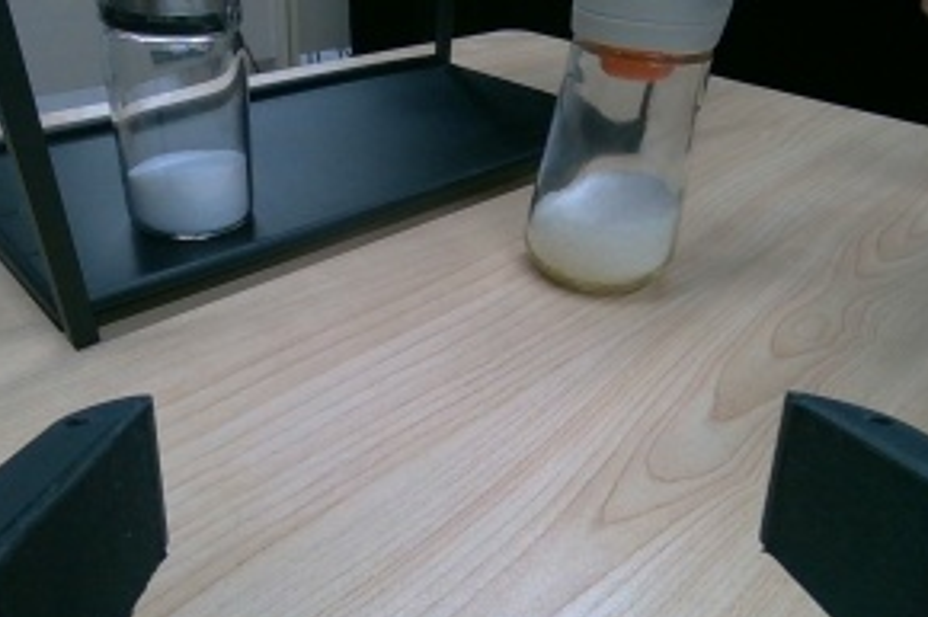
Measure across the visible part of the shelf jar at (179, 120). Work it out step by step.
Real span ≈ 5.7 cm
Endpoints: (112, 122), (247, 119)
Span in pixels = √((247 − 112)² + (122 − 119)²) = 135 px
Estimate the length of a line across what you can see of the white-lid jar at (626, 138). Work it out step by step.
Real span ≈ 5.5 cm
Endpoints: (552, 121), (686, 153)
Span in pixels = √((686 − 552)² + (153 − 121)²) = 138 px
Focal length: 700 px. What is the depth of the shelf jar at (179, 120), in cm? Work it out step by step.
Depth = focal length × real span / span in pixels = 700 × 5.7 / 135 = 29.6 cm
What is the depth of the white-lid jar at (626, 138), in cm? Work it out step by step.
Depth = focal length × real span / span in pixels = 700 × 5.5 / 138 = 27.9 cm
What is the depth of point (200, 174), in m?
0.306
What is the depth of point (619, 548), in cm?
19.8
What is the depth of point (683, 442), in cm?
23.5
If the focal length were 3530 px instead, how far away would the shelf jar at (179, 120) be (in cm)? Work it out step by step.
Depth = focal length × real span / span in pixels = 3530 × 5.7 / 135 = 149.0 cm
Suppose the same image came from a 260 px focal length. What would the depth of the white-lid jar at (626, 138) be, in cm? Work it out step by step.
Depth = focal length × real span / span in pixels = 260 × 5.5 / 138 = 10.4 cm
